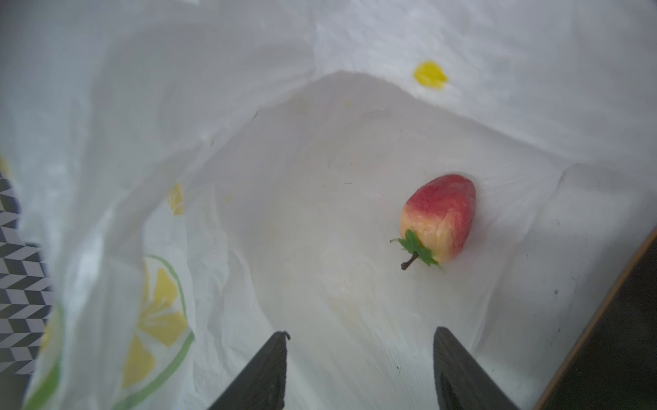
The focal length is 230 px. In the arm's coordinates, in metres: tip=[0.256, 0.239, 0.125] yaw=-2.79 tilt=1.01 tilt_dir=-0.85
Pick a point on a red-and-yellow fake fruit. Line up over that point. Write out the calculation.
Red-and-yellow fake fruit: at (439, 219)
Where the gripper would land: (407, 331)
Gap right in the image ≈ 0.042 m
Gap up in the image ≈ 0.069 m
Image right, in the arm's axes = (cos(yaw), sin(yaw)) = (cos(-2.79), sin(-2.79)) = (-0.939, -0.344)
Image up, in the arm's axes = (-sin(yaw), cos(yaw)) = (0.344, -0.939)
Move = gap right * image right + gap up * image up = 0.042 * (-0.939, -0.344) + 0.069 * (0.344, -0.939) = (-0.016, -0.079) m
Target = tip + move = (0.256, 0.239) + (-0.016, -0.079) = (0.240, 0.160) m
Length of the move = sqrt((-0.016)^2 + (-0.079)^2) = 0.081 m
Lined up before the move (within 0.02 m)? 0.081 >= 0.02, so no
